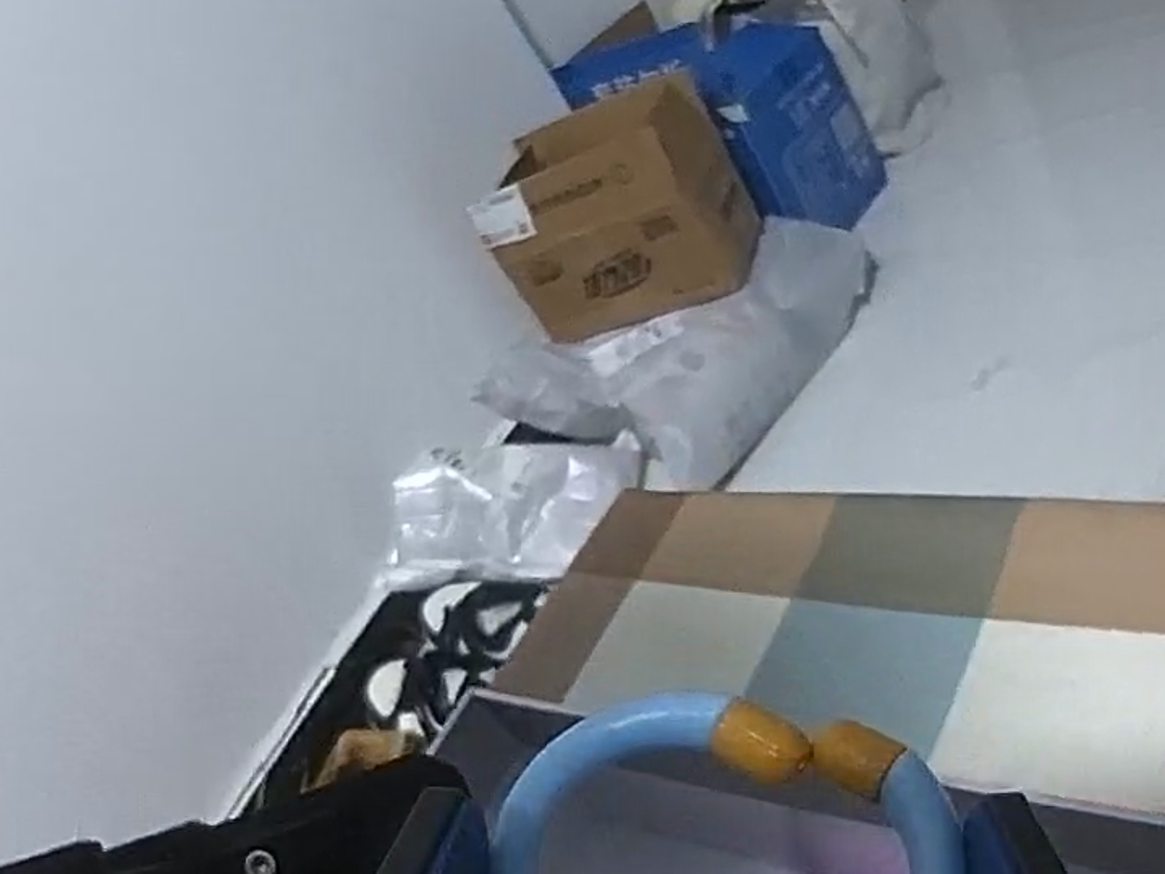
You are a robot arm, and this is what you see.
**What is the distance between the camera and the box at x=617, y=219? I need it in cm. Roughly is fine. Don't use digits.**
one hundred four centimetres

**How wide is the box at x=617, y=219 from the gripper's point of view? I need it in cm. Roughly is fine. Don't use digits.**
twenty-nine centimetres

